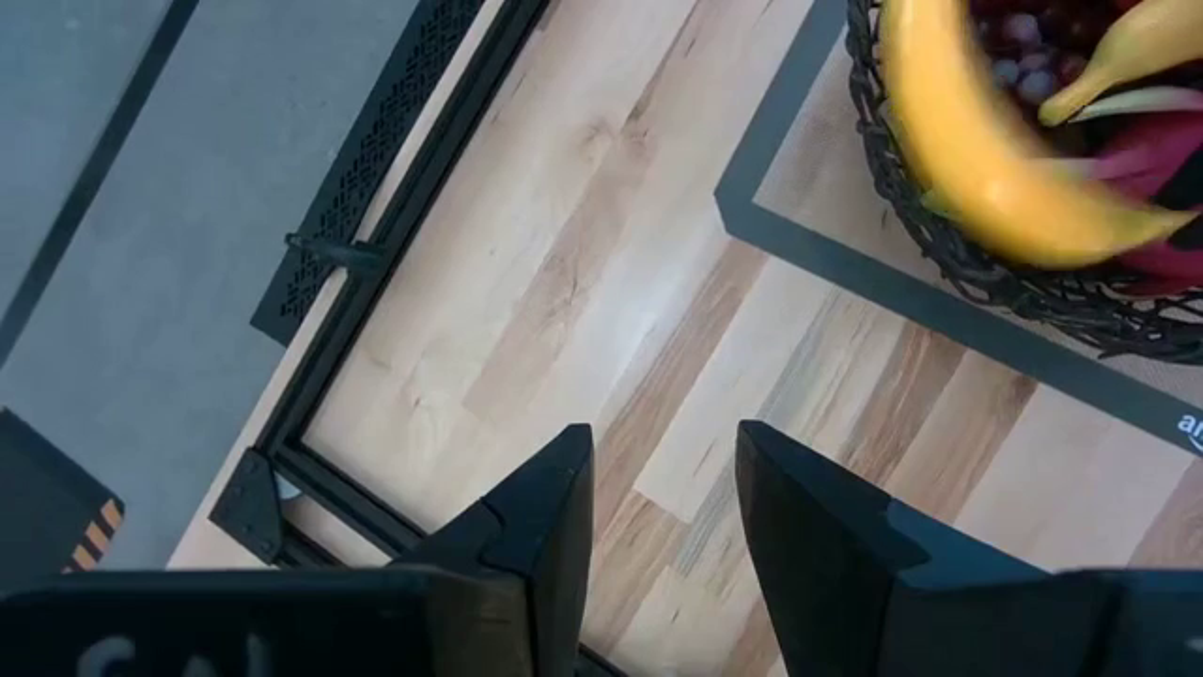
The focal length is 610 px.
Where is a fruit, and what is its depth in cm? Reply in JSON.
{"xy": [1042, 215], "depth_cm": 27.5}
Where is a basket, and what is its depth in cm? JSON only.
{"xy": [1151, 328], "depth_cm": 27.5}
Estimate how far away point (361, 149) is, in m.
0.773
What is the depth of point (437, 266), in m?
0.444
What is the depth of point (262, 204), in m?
1.480
